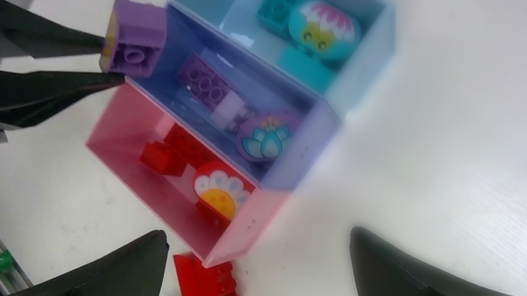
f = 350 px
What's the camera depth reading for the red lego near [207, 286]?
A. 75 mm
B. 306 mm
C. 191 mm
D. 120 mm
B.

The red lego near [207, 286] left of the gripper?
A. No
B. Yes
B.

